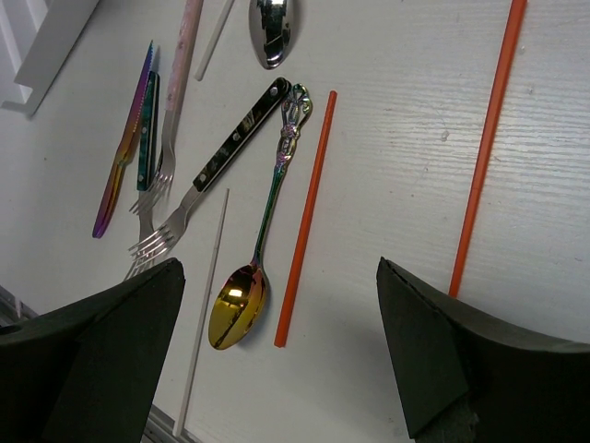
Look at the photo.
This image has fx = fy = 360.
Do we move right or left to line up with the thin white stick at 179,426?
Left.
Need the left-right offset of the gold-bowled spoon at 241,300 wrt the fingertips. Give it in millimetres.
34 millimetres to the left.
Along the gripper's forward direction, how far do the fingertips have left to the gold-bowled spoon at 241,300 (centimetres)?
4.3 centimetres.
